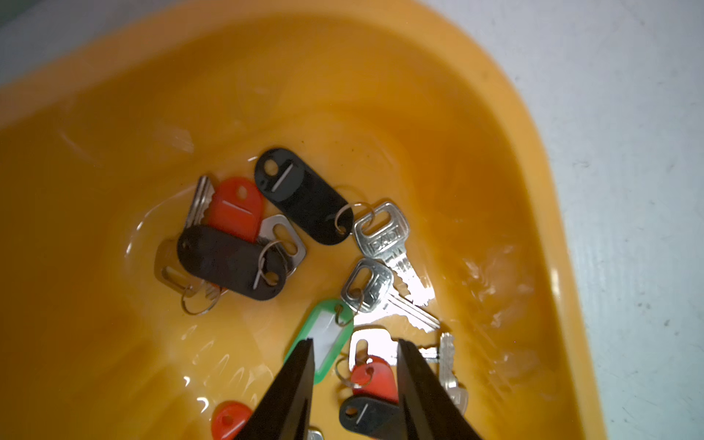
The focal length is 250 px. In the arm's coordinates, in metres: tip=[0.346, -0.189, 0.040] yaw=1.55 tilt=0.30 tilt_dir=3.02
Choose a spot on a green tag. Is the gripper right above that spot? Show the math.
Green tag: pixel (327, 339)
Going straight down, the gripper lands at: (351, 318)
Error right in the image ≈ -0.012 m
Error up in the image ≈ -0.010 m
Image right, in the arm's axes = (cos(yaw), sin(yaw)) = (cos(1.55), sin(1.55)) = (0.021, 1.000)
Image up, in the arm's axes = (-sin(yaw), cos(yaw)) = (-1.000, 0.021)
Move = error right × image right + error up × image up = -0.012 × (0.021, 1.000) + (-0.010) × (-1.000, 0.021) = (0.010, -0.012) m
Goal = tip + move = (0.346, -0.189) + (0.010, -0.012) = (0.356, -0.201) m
Distance to move = √(0.010² + (-0.012)²) = 0.016 m
Lined up (within 0.02 m)? 0.016 < 0.02, so yes
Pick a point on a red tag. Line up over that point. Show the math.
Red tag: pixel (376, 377)
Going straight down, the gripper lands at: (351, 318)
Error right in the image ≈ 0.013 m
Error up in the image ≈ -0.032 m
Image right, in the arm's axes = (cos(yaw), sin(yaw)) = (cos(1.55), sin(1.55)) = (0.021, 1.000)
Image up, in the arm's axes = (-sin(yaw), cos(yaw)) = (-1.000, 0.021)
Move = error right × image right + error up × image up = 0.013 × (0.021, 1.000) + (-0.032) × (-1.000, 0.021) = (0.032, 0.012) m
Goal = tip + move = (0.346, -0.189) + (0.032, 0.012) = (0.378, -0.177) m
Distance to move = √(0.032² + 0.012²) = 0.034 m
Already lined up (within 0.02 m)? 0.034 ≥ 0.02, so no
